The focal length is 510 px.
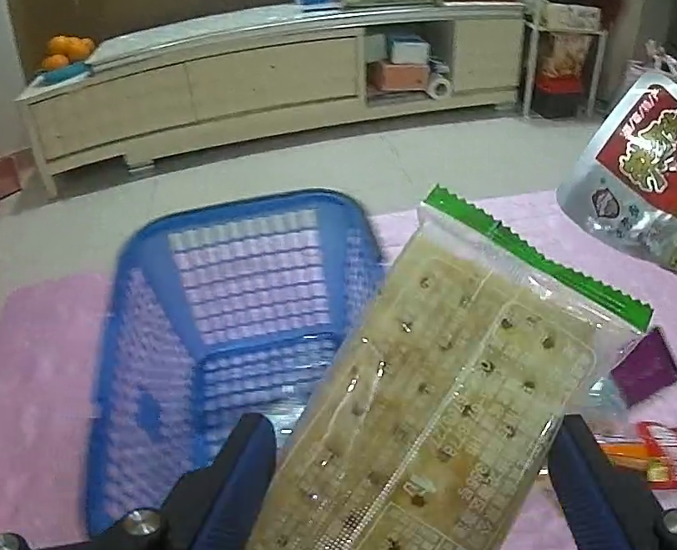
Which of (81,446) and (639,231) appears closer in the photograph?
(639,231)

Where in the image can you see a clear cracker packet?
(443, 426)

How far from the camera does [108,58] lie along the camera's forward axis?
1347 millimetres

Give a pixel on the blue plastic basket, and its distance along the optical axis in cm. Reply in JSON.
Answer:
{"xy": [226, 326], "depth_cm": 42.3}

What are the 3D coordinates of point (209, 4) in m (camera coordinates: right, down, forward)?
(-0.493, -0.968, 1.628)

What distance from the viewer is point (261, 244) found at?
0.389 m

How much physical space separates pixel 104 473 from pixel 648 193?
0.261 metres

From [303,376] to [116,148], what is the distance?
55.57 inches

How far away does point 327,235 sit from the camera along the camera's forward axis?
15.21 inches

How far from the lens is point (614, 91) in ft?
5.530

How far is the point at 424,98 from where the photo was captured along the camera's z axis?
167.2 centimetres

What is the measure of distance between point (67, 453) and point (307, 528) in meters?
0.349

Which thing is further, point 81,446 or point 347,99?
point 347,99

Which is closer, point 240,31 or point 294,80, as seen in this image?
point 240,31

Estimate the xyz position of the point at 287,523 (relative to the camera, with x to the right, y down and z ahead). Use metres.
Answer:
(-0.013, 0.054, 0.103)

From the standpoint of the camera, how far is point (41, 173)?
4.920 ft

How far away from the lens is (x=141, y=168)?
5.272 ft

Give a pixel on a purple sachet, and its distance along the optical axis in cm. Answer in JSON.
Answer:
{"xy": [647, 368], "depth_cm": 35.3}

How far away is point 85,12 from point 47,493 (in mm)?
1778

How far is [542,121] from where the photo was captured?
1716 millimetres
